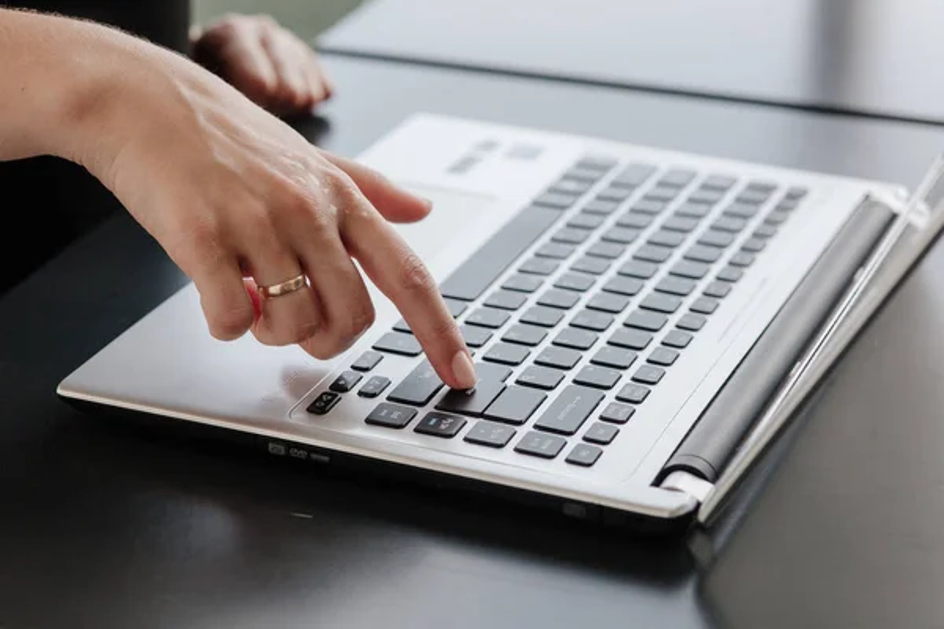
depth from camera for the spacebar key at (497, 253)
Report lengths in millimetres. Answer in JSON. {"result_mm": 948}
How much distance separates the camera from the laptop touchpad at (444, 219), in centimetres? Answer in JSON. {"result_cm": 99.1}
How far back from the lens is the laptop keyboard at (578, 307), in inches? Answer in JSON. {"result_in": 35.4}
